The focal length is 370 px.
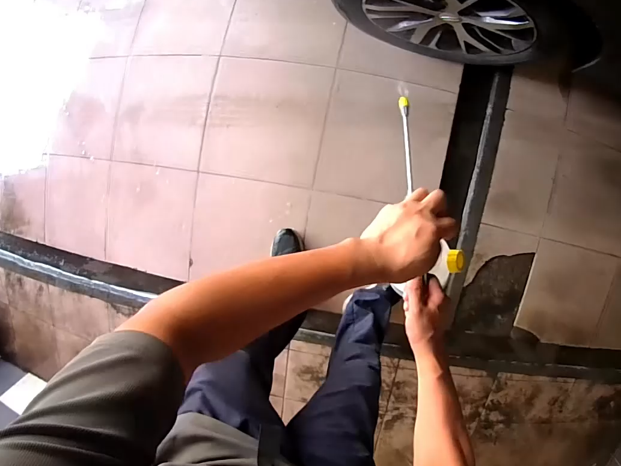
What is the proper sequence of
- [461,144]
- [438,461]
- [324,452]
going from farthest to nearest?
[461,144]
[324,452]
[438,461]

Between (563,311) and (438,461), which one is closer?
(438,461)

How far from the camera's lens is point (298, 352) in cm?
123.3

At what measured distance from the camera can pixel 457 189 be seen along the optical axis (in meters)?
1.09

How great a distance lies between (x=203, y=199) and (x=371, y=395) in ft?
2.65

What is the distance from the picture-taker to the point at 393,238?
15.38 inches

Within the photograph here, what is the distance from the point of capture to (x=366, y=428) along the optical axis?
0.63 meters

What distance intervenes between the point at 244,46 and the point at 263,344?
91.2 centimetres

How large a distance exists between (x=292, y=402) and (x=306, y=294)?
3.632 ft

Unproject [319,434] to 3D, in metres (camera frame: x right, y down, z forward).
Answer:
(0.005, 0.353, 0.585)

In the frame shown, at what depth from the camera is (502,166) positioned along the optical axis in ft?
3.40

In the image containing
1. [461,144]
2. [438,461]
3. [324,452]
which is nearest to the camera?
[438,461]

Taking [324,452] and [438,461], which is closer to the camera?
[438,461]

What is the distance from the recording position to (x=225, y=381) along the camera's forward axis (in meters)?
0.55

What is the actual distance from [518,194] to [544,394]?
823 millimetres

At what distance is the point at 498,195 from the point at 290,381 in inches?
37.83

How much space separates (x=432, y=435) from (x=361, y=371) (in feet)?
1.05

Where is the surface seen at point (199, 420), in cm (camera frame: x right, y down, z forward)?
(-17.4, 26.8, 48.0)

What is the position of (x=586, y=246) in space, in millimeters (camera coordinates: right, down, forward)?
(946, 34, 1023)

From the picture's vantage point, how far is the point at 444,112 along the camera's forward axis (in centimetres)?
103.6

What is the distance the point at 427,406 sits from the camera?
17.49 inches

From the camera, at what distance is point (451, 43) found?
0.98m
